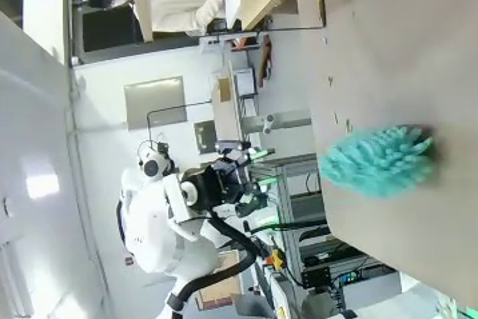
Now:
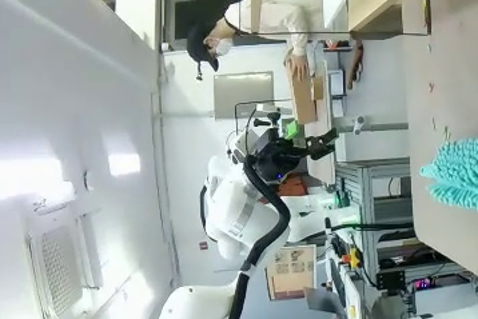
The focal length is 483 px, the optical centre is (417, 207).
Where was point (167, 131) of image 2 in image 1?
[82, 147]
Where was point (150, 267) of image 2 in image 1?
[79, 289]
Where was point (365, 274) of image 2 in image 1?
[289, 274]
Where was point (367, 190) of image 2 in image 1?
[283, 189]
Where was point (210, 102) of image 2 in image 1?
[122, 113]
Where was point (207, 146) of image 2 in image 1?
[121, 158]
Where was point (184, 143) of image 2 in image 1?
[100, 158]
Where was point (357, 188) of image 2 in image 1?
[272, 188]
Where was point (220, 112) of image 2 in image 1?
[133, 123]
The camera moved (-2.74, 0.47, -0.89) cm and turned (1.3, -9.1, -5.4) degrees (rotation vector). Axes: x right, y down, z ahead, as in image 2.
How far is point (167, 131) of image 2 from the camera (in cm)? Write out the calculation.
Same point in image 1: (82, 147)
Lens distortion: too large to triangulate
Depth by eye ≈ 557.0 cm
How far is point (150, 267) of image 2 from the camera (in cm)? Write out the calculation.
Same point in image 1: (79, 289)
Lens distortion: too large to triangulate
Depth by eye ≈ 443.6 cm
